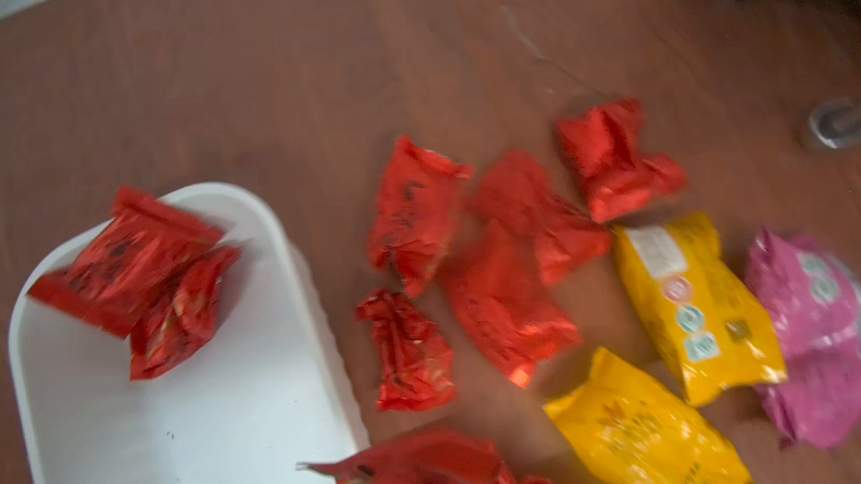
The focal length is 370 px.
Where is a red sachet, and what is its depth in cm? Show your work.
Position in the image: (420, 192)
Endpoints: (392, 263), (439, 154)
Apparent span = √((439 - 392)² + (263 - 154)²) = 119 px
Physical span ≈ 7.3 cm
Depth = focal length × physical span / apparent span = 370 × 7.3 / 119 = 22.7 cm
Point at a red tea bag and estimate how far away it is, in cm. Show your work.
Position in the image: (413, 348)
Endpoints: (379, 355), (444, 340)
Apparent span = √((444 - 379)² + (355 - 340)²) = 67 px
Physical span ≈ 4.2 cm
Depth = focal length × physical span / apparent span = 370 × 4.2 / 67 = 23.2 cm
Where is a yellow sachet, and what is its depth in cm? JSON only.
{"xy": [645, 441], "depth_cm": 20.5}
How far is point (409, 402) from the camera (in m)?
0.23
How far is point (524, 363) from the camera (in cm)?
23.3
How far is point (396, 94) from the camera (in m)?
0.28
